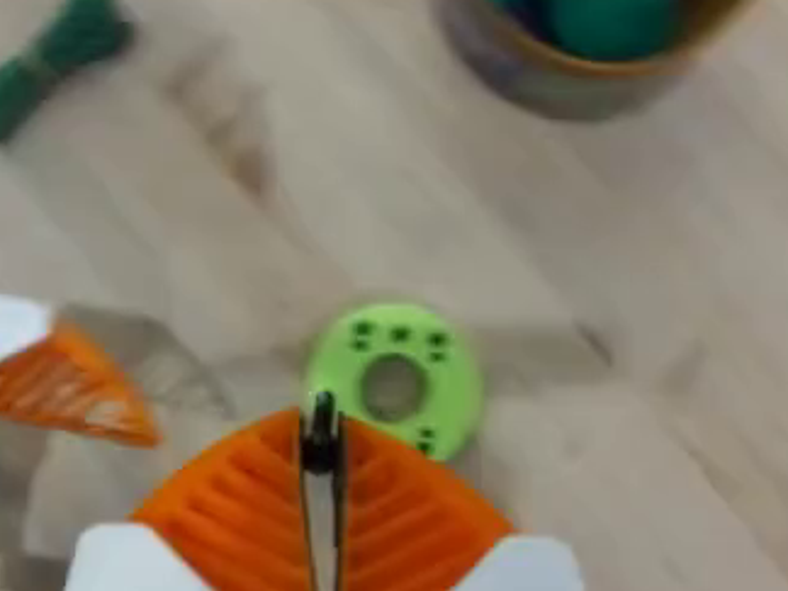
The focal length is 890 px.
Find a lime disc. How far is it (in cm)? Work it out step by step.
Position in the image: (390, 380)
Endpoints: (323, 331), (480, 409)
Apparent size = √((480 - 323)² + (409 - 331)²) = 175 px
True size ≈ 9.1 cm
Depth = focal length × true size / apparent size = 890 × 9.1 / 175 = 46.3 cm
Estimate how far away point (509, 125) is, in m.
0.467
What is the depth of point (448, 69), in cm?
46.5
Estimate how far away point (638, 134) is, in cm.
46.7
